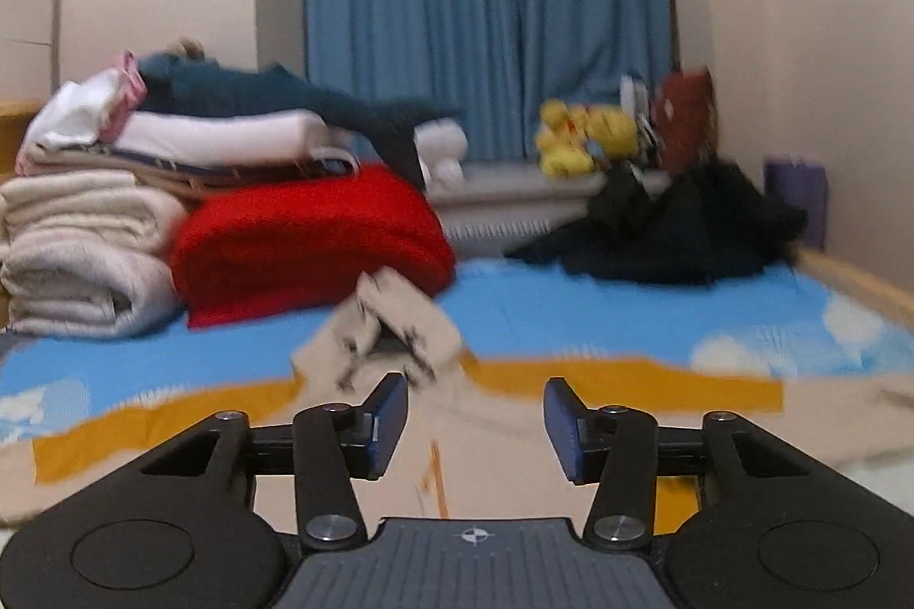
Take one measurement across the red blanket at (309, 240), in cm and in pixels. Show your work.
Physical size ~ 25.1 cm
Edge pixels: (301, 182), (318, 305)
Size in the image = sqrt((318 - 301)**2 + (305 - 182)**2) = 124 px
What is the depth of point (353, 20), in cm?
187.5
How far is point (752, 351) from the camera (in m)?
0.69
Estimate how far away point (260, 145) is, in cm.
91.7
